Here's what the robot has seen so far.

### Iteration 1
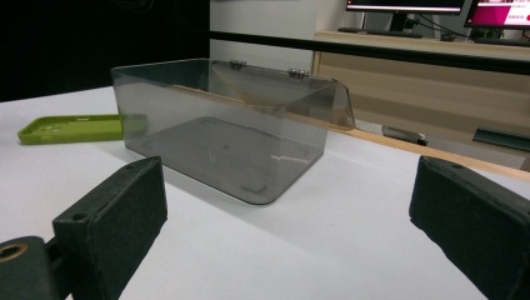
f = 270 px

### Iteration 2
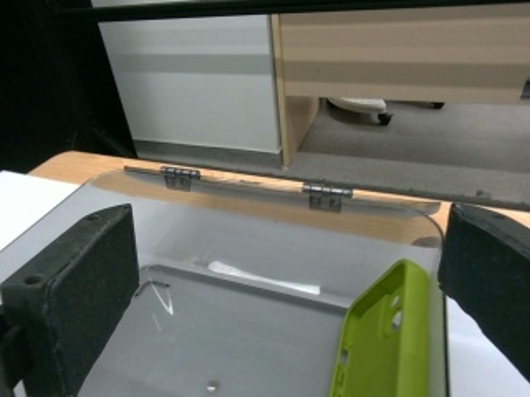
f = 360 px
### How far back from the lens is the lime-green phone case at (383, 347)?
18.3 cm.

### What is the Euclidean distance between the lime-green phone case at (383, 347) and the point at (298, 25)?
121.4 cm.

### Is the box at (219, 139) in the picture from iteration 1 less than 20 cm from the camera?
Nope.

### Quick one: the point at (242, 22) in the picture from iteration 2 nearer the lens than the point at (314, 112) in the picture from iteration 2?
Yep.

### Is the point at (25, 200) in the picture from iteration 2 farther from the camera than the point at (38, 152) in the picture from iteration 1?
Yep.

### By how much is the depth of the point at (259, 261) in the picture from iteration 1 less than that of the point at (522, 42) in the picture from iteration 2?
82.9 cm.

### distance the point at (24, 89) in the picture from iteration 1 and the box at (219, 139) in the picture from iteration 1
134.1 cm.

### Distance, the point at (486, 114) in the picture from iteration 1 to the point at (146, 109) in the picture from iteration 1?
136.5 cm.

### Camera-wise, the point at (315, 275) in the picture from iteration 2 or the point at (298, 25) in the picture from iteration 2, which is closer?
The point at (315, 275) in the picture from iteration 2.

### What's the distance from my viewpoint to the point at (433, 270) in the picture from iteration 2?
18.4 cm.

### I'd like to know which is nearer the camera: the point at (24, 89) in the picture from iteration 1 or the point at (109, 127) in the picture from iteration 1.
The point at (109, 127) in the picture from iteration 1.

